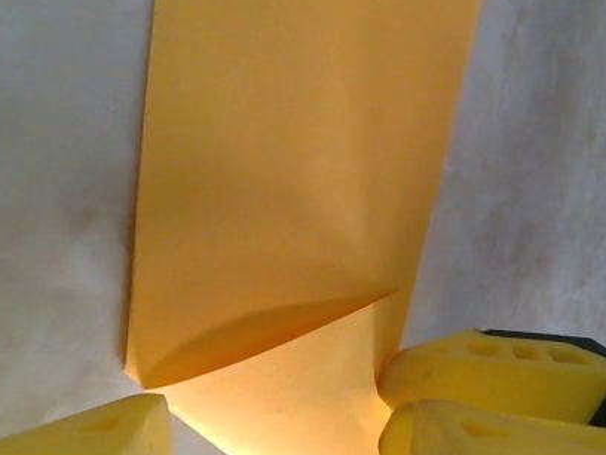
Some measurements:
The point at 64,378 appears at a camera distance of 3.7 inches.
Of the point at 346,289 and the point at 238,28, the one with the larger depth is the point at 346,289.
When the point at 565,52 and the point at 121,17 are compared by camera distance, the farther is the point at 565,52.
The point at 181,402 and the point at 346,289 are 2.1 inches apart.
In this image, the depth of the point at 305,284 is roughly 5.4 inches.
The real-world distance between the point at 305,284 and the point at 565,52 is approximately 6.4 inches.
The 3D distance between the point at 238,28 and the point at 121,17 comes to 0.9 inches.
